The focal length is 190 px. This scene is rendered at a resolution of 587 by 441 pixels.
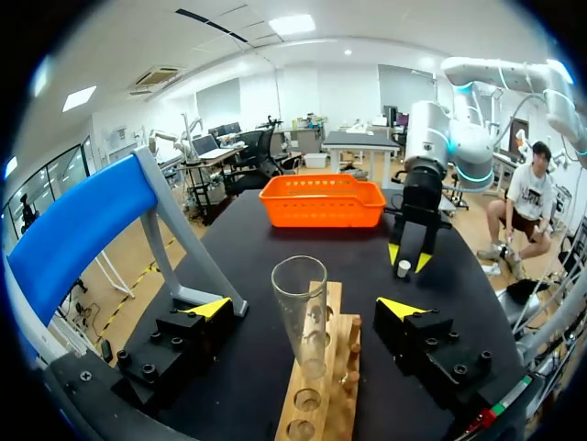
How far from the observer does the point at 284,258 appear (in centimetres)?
39.1

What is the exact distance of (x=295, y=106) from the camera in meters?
4.225

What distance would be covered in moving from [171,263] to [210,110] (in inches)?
205.38

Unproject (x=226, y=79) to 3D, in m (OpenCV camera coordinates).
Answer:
(-2.126, -4.166, 3.880)

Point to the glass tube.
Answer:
(301, 303)

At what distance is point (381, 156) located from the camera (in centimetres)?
422.0

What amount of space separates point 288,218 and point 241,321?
0.264 metres

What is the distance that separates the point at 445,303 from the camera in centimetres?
24.8

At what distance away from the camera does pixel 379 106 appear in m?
3.986

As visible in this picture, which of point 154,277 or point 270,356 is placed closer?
point 270,356

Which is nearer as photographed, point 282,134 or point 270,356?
point 270,356

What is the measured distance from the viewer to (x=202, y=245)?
227 millimetres

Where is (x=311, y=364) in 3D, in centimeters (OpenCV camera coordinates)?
(0.8, 12.1, 14.6)

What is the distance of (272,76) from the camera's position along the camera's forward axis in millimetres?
3919

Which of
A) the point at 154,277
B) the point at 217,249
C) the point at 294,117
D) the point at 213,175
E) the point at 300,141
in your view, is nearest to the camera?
the point at 217,249

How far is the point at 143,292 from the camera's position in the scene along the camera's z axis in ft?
4.069

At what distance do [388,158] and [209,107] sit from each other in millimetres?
5598

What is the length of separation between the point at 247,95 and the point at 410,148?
5601 millimetres
